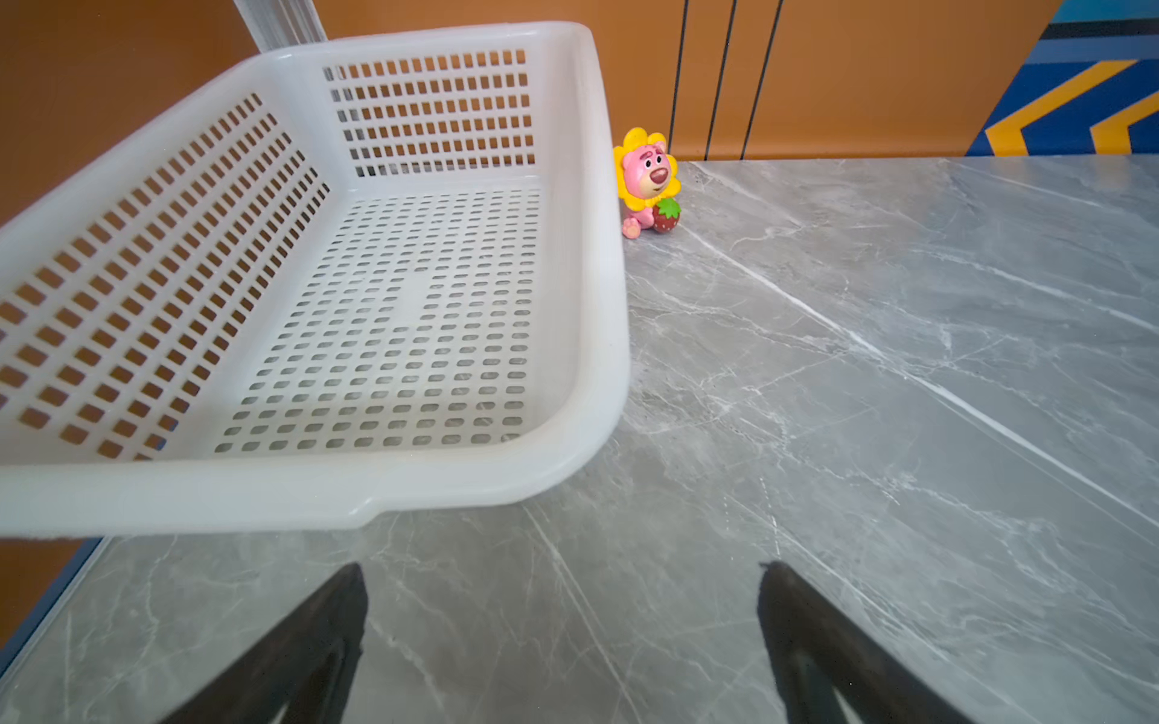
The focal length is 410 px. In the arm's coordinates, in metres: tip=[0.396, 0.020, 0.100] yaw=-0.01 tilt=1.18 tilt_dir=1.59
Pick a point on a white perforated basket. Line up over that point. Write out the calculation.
White perforated basket: pixel (316, 310)
Spot straight below the gripper: (575, 648)
Offset right in the image ≈ -0.178 m
Offset up in the image ≈ 0.188 m
Image right, in the arm's axes = (cos(yaw), sin(yaw)) = (cos(-0.01), sin(-0.01)) = (1.000, -0.010)
Image up, in the arm's axes = (-sin(yaw), cos(yaw)) = (0.010, 1.000)
Move = offset right × image right + offset up × image up = -0.178 × (1.000, -0.010) + 0.188 × (0.010, 1.000) = (-0.176, 0.190) m
New position = tip + move = (0.396, 0.020) + (-0.176, 0.190) = (0.220, 0.210) m
Distance to move = √((-0.176)² + 0.190²) = 0.259 m
Lined up already (within 0.02 m)? 0.259 ≥ 0.02, so no
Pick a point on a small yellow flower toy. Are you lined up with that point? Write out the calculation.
Small yellow flower toy: pixel (646, 167)
Spot straight below the gripper: (575, 648)
Offset right in the image ≈ 0.058 m
Offset up in the image ≈ 0.255 m
Image right, in the arm's axes = (cos(yaw), sin(yaw)) = (cos(-0.01), sin(-0.01)) = (1.000, -0.010)
Image up, in the arm's axes = (-sin(yaw), cos(yaw)) = (0.010, 1.000)
Move = offset right × image right + offset up × image up = 0.058 × (1.000, -0.010) + 0.255 × (0.010, 1.000) = (0.061, 0.254) m
New position = tip + move = (0.396, 0.020) + (0.061, 0.254) = (0.457, 0.274) m
Distance to move = √(0.061² + 0.254²) = 0.261 m
Lined up (within 0.02 m)? 0.261 ≥ 0.02, so no
